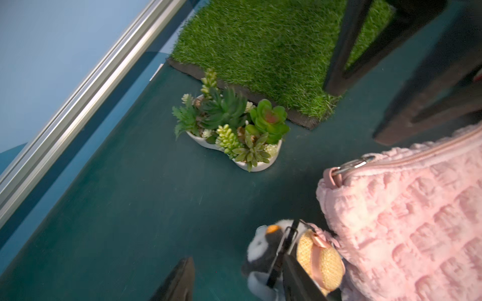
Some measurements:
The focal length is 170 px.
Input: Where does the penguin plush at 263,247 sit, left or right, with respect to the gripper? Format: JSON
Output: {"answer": "right"}
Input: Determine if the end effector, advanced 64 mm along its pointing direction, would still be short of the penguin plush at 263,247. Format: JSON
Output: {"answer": false}
